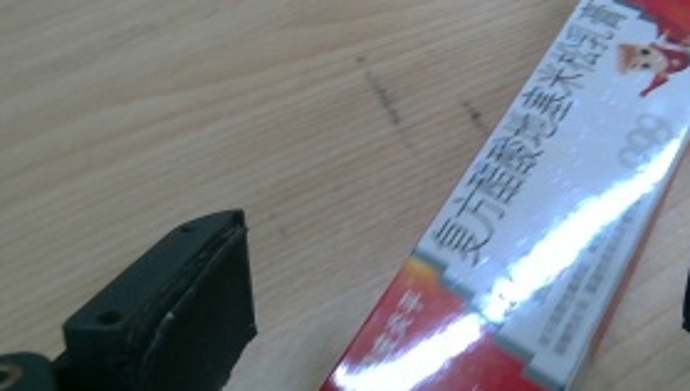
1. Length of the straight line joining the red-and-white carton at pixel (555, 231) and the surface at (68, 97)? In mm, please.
approximately 154 mm
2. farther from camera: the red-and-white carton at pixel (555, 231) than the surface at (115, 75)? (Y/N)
N
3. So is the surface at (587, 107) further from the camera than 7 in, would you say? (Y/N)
N
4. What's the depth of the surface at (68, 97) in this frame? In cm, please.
approximately 17.9 cm
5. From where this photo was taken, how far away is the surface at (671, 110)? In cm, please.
approximately 11.6 cm
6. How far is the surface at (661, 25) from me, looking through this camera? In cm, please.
approximately 12.6 cm
